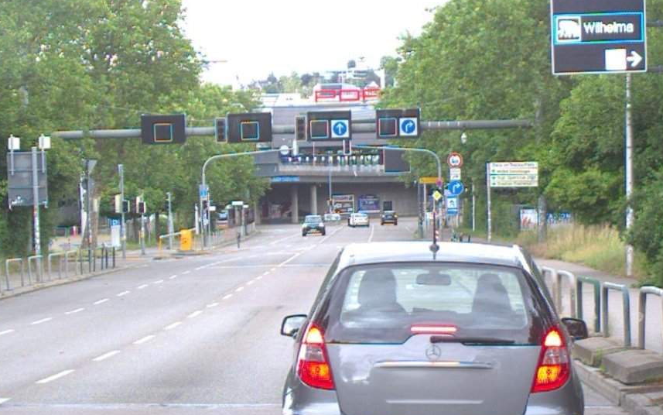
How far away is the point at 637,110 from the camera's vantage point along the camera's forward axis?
7323 centimetres

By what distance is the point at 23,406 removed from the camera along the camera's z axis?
25273 mm

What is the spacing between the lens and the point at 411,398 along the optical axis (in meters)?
14.5

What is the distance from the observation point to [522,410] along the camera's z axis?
14.4m
